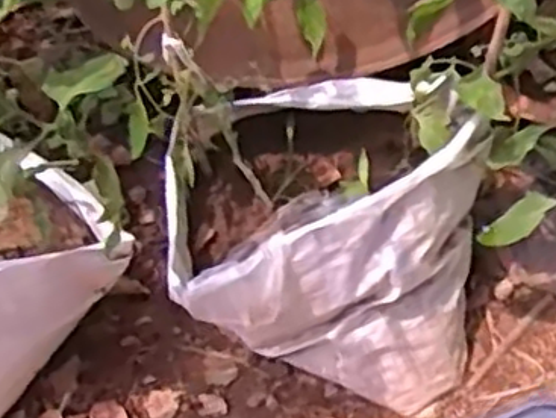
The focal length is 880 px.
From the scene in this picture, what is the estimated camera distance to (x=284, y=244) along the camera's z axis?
0.818 m

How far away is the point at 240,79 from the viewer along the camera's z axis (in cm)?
96.3

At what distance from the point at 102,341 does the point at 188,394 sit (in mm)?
131

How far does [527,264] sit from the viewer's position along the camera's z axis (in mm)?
1041

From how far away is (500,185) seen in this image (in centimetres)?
107.0

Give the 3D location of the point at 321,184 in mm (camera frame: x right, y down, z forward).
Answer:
(49, -28, 966)

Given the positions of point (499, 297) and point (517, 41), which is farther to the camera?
point (499, 297)

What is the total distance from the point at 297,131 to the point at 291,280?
205 mm

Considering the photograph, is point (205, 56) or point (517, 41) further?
point (205, 56)

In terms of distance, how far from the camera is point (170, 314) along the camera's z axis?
1049 millimetres

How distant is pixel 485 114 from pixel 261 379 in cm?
39.6

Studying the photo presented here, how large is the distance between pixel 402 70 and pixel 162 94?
285mm

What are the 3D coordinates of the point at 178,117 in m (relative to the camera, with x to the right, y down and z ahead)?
(-0.101, -0.093, 0.899)

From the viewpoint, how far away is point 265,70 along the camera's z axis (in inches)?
40.15

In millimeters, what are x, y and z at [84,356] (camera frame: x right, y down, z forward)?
(-227, 173, 1044)

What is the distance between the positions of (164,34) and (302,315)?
31.2cm

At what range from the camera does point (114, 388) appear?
101.6 centimetres

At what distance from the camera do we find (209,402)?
99.8 cm

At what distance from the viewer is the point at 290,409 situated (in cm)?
98.9

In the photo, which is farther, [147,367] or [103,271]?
[147,367]

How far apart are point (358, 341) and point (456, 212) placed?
16.9 centimetres
